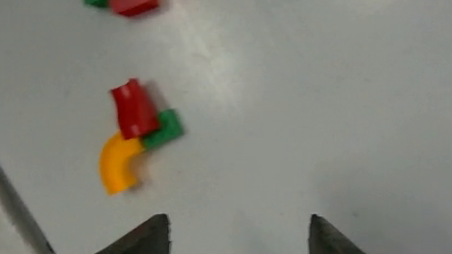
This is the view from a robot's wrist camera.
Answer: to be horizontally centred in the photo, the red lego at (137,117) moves right.
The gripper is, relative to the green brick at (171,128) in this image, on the right.
